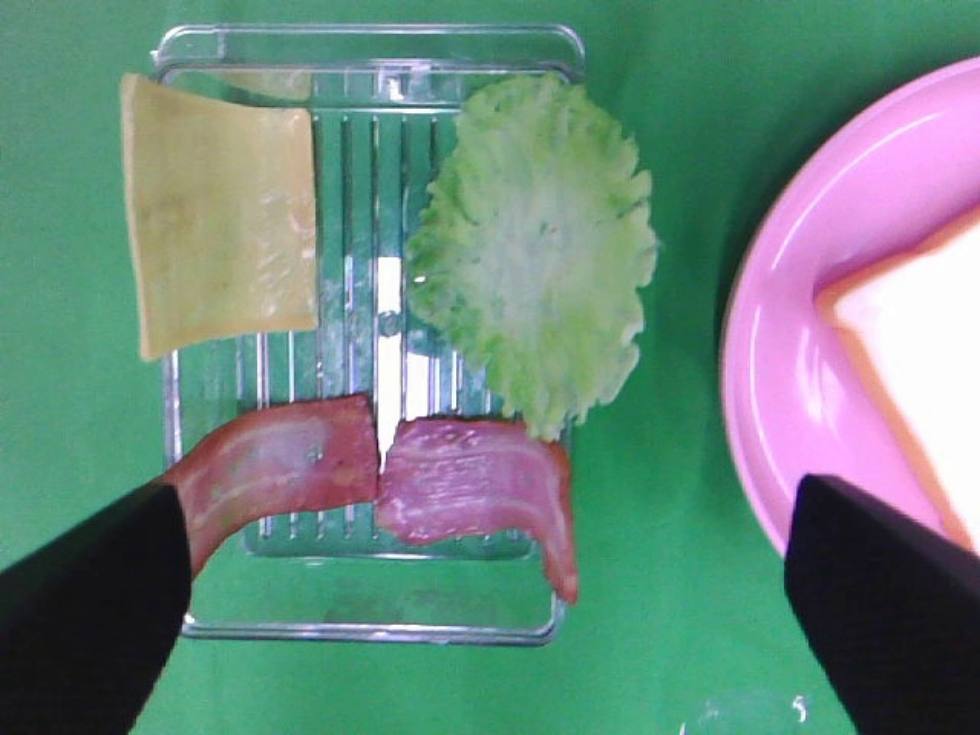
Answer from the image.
Turn the image a quarter turn counterclockwise. Which of the slice located at [219, 172] or the bacon located at [291, 458] would then be further left?
=> the slice
I want a half-size crop that excludes the slice located at [219, 172]. Which half do I discard, right or left?
=> left
Turning the picture 90 degrees anticlockwise into portrait, which half would hold the pink plate located at [896, 175], the bottom or top?
=> top
